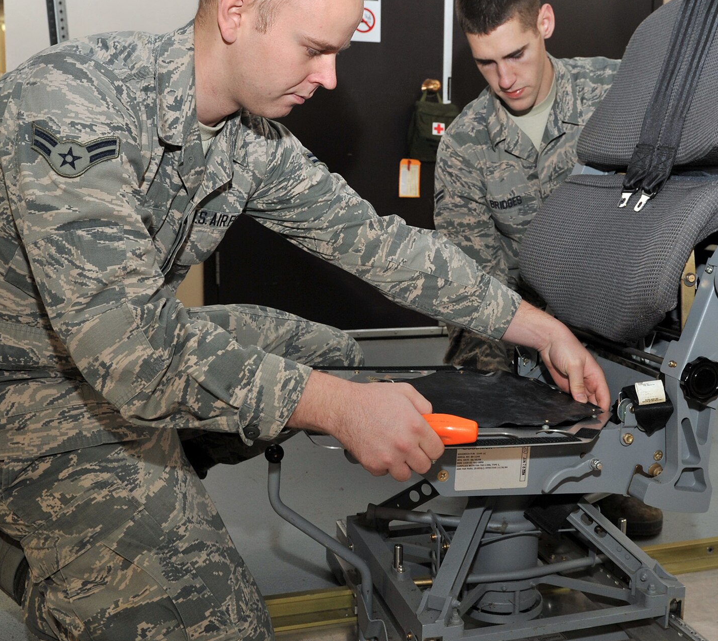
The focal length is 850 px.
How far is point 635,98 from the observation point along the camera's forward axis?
5.34ft

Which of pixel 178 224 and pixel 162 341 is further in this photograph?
pixel 178 224

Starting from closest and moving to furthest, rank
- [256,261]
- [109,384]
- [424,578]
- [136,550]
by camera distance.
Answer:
[109,384], [136,550], [424,578], [256,261]

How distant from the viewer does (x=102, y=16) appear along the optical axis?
3.61 metres

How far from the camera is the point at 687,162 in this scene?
4.80ft

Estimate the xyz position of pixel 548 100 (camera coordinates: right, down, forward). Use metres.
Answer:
(0.52, -0.60, 2.30)

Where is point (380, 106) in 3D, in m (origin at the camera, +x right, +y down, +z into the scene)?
(0.10, -1.01, 3.98)

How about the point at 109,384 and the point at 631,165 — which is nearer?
the point at 109,384

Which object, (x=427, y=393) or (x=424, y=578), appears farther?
(x=424, y=578)

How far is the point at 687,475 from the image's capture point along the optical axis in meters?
1.45

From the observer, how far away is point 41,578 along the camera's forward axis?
139 centimetres

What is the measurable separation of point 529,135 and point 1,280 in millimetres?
1490

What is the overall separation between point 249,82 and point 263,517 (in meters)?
1.20

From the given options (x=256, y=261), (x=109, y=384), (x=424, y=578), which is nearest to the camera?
(x=109, y=384)

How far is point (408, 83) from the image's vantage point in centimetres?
400

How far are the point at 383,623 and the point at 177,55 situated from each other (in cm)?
102

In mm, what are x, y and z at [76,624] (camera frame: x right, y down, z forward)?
(-444, 477, 1351)

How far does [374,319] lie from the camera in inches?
164

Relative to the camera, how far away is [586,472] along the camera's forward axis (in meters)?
1.34

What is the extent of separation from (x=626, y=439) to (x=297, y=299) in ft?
9.18

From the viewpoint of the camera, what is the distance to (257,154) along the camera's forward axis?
157 cm

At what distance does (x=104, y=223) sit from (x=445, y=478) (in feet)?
1.99

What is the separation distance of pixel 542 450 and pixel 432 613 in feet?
1.09
